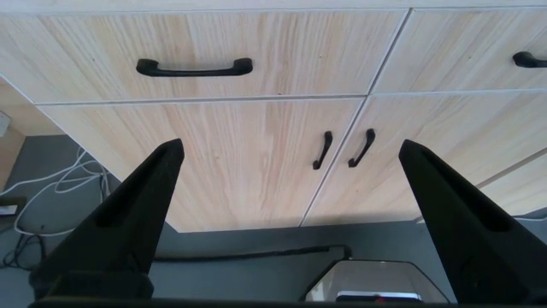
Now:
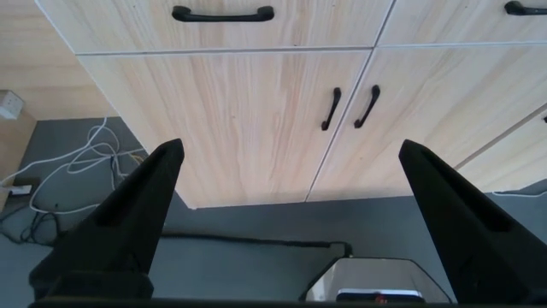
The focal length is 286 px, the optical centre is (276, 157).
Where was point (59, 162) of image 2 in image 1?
[46, 181]
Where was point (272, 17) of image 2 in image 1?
[250, 70]
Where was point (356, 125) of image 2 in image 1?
[351, 164]
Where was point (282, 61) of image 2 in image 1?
[266, 108]
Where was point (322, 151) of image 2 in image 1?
[315, 185]
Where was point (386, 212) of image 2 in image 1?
[385, 237]
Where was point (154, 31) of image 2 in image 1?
[119, 82]
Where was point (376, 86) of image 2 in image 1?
[371, 130]
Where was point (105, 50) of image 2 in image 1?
[68, 100]
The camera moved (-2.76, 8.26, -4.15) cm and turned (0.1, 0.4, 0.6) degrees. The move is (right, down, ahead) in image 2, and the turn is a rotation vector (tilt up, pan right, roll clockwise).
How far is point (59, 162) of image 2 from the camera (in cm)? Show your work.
Same point in image 1: (46, 181)
Lens distortion: small
Corrected for the turn = (46, 181) rotated by (-0.1, -0.4, -0.6) degrees = (43, 184)
Shift in y = 184 - 162 = 22 px
Pixels from centre = 184 - 157 = 27 px
Depth = (focal length * move down - pixels from centre * move ahead) / shift = (286 * 8.26 - 27 * (-4.15)) / 22 = (2362.36 - (-112.05)) / 22 = 2474.41 / 22 = 112.5 cm
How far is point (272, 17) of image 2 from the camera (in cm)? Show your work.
Same point in image 1: (250, 70)
Lens distortion: small
Corrected for the turn = (250, 70) rotated by (-0.1, -0.4, -0.6) degrees = (247, 71)
Shift in y = 71 - 17 = 54 px
Pixels from centre = 71 - 157 = -86 px
Depth = (focal length * move down - pixels from centre * move ahead) / shift = (286 * 8.26 - (-86) * (-4.15)) / 54 = (2362.36 - 356.9) / 54 = 2005.46 / 54 = 37.1 cm
